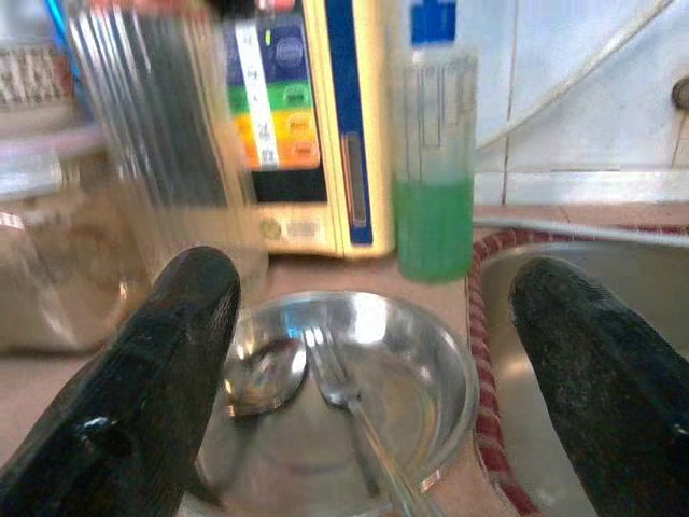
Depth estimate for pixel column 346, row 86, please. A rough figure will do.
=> 30 centimeters from the camera.
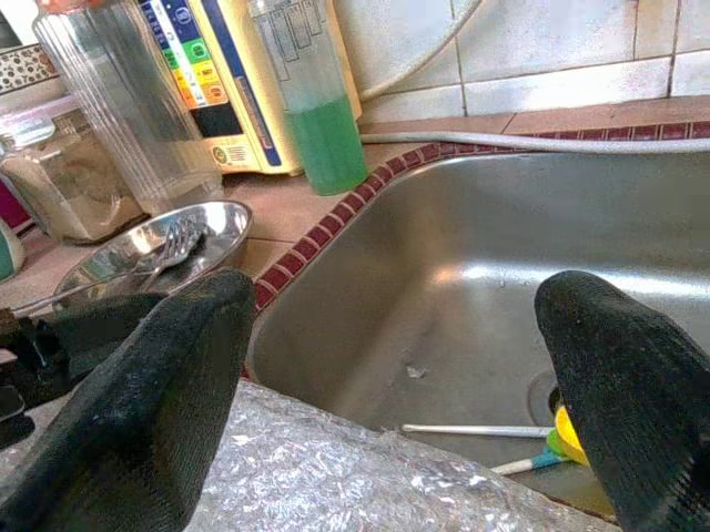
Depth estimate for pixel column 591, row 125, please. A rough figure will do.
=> 40 centimeters from the camera.
